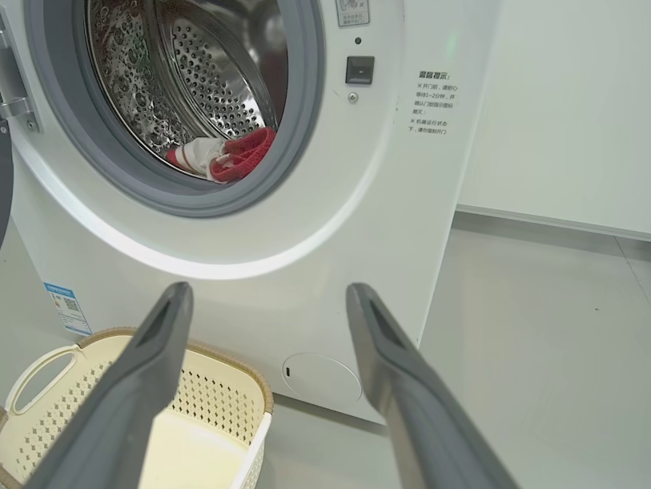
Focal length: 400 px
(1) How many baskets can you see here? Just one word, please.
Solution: One
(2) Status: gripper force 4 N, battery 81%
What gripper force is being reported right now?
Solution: 4 N
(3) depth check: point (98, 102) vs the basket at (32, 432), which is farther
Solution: Point (98, 102)
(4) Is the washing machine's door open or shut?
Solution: Open
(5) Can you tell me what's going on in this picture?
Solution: A gripper is in front of an open white washing machine with some red and white fabric in its drum and a cream basket on the floor below.
